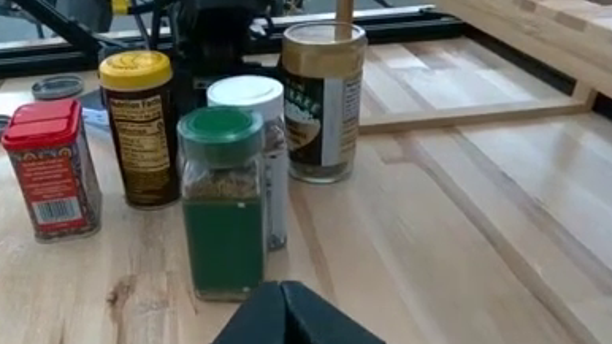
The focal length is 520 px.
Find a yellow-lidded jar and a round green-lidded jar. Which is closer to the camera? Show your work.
Yellow-lidded jar: pixel (135, 72), depth ≈ 33.6 cm
Round green-lidded jar: pixel (221, 129), depth ≈ 26.7 cm
Depths: 26.7 < 33.6
Answer: round green-lidded jar
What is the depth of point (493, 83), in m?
0.561
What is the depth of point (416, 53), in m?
0.655
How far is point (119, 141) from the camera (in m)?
0.368
